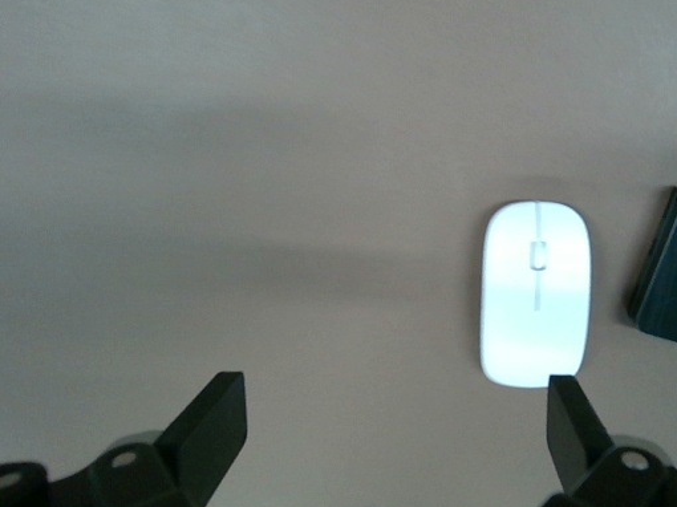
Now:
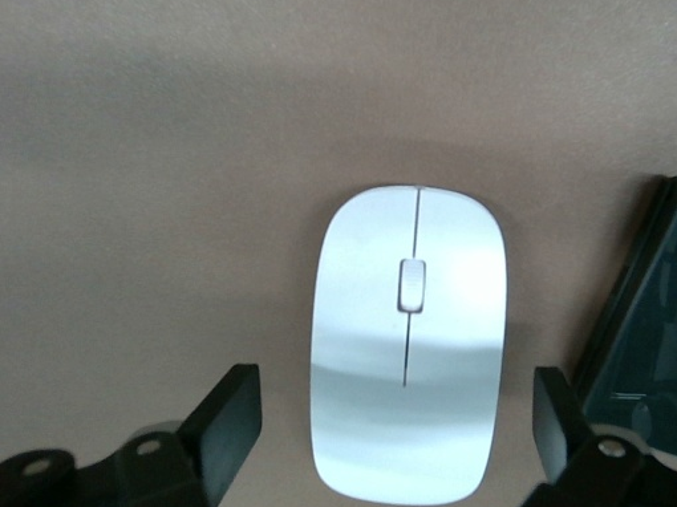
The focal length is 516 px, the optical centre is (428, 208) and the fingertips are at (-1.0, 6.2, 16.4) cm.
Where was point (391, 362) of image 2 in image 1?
[528, 298]
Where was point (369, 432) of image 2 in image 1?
[519, 335]
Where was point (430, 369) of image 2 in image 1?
[550, 302]
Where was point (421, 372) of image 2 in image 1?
[546, 303]
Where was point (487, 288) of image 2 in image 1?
[579, 255]
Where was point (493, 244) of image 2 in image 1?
[580, 232]
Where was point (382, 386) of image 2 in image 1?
[524, 310]
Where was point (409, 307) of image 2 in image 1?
[537, 267]
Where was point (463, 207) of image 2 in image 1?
[563, 212]
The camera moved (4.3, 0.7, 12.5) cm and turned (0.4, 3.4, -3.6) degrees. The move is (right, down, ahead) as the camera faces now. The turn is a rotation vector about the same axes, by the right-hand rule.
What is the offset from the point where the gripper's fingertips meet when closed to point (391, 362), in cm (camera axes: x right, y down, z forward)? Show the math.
Same point in image 1: (528, 298)
Lens distortion: small
With the camera's turn undone = (528, 298) rotated by (-0.4, -3.4, 3.6) degrees = (491, 306)
Parallax in x = 491 - 391 = 100 px
Pixels from centre = 491 - 428 = 63 px
Depth = (focal length · move right - pixels from centre · move ahead) / parallax = (516 · 4.3 - 63 · 12.5) / 100 = (2218.8 - 787.5) / 100 = 1431.3 / 100 = 14.3 cm
Right of the camera = (x - centre x) · depth / focal length = (391 - 428) · 14.3 / 516 = -1.0 cm
Down from the camera = (y - centre y) · depth / focal length = (362 - 208) · 14.3 / 516 = 4.3 cm
From the fingertips = (right, down, depth) - fingertips = (-1.0, 4.3, 14.3) - (-1.0, 6.2, 16.4) = (0.0, -1.9, -2.1) cm
If I closed now, would that point be between the fingertips? no
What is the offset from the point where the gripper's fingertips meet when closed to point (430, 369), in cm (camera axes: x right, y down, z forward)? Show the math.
Same point in image 1: (550, 302)
Lens distortion: small
With the camera's turn undone = (550, 302) rotated by (-0.4, -3.4, 3.6) degrees = (512, 311)
Parallax in x = 512 - 430 = 82 px
Pixels from centre = 512 - 428 = 84 px
Depth = (focal length · move right - pixels from centre · move ahead) / parallax = (516 · 4.3 - 84 · 12.5) / 82 = (2218.8 - 1050) / 82 = 1168.8 / 82 = 14.3 cm
Right of the camera = (x - centre x) · depth / focal length = (430 - 428) · 14.3 / 516 = 0.1 cm
Down from the camera = (y - centre y) · depth / focal length = (369 - 208) · 14.3 / 516 = 4.5 cm
From the fingertips = (right, down, depth) - fingertips = (0.1, 4.5, 14.3) - (-1.0, 6.2, 16.4) = (1.1, -1.7, -2.1) cm
If I closed now, would that point be between the fingertips? no
